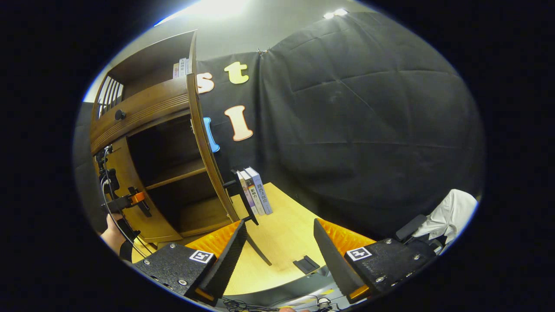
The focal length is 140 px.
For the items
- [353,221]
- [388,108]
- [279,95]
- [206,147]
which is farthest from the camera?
[279,95]

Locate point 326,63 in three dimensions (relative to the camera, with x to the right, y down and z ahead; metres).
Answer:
(0.240, -0.549, 0.505)

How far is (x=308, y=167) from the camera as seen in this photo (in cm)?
81.6

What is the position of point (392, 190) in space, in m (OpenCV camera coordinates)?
(0.483, 0.152, 0.428)

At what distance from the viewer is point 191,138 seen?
0.640 m

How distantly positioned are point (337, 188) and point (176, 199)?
971 millimetres

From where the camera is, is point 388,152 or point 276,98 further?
point 276,98

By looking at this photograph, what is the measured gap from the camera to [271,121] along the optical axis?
3.343ft

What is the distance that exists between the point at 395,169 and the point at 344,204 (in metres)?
0.362

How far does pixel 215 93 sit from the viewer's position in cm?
90.8

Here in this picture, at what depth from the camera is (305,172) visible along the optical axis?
84.7 cm

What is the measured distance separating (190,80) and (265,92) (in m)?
1.004

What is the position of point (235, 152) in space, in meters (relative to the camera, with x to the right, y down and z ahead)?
(-0.335, -0.059, 1.049)

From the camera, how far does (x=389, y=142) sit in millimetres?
407

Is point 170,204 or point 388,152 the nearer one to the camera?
point 388,152

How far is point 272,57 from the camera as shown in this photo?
832 millimetres

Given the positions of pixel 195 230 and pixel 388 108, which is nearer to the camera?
pixel 388 108

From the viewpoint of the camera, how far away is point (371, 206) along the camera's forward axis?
20.54 inches

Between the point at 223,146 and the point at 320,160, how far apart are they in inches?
28.01

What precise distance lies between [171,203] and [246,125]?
0.864m

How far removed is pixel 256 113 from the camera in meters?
1.081

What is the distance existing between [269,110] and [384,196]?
0.982 metres

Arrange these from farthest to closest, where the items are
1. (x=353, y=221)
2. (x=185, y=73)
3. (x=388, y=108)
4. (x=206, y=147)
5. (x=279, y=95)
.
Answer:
1. (x=279, y=95)
2. (x=353, y=221)
3. (x=185, y=73)
4. (x=388, y=108)
5. (x=206, y=147)
